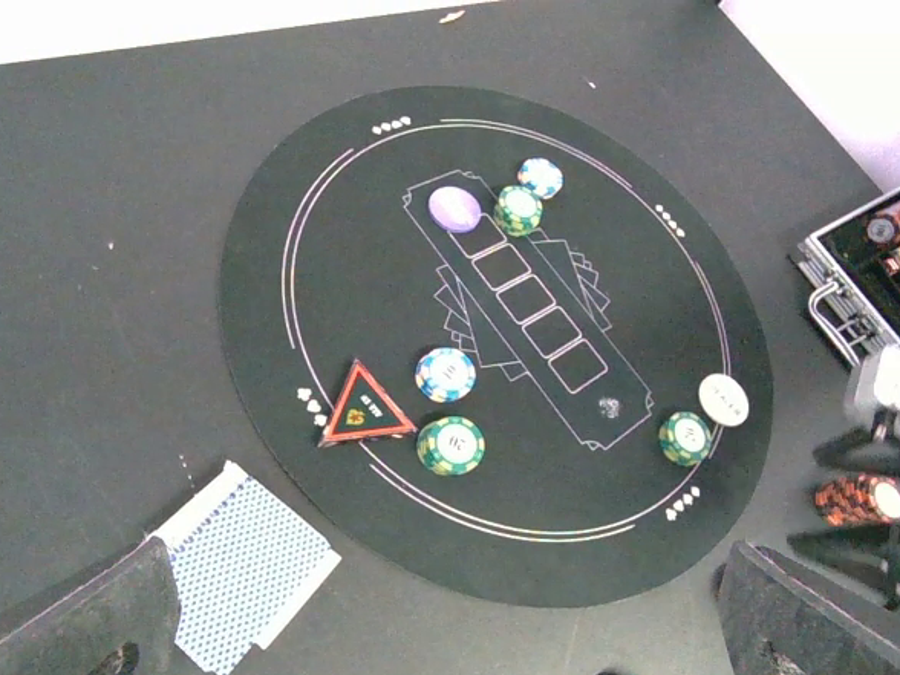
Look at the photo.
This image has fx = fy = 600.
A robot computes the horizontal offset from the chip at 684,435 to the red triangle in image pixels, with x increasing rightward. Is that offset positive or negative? Negative.
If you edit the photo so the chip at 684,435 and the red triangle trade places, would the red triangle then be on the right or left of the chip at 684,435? Right.
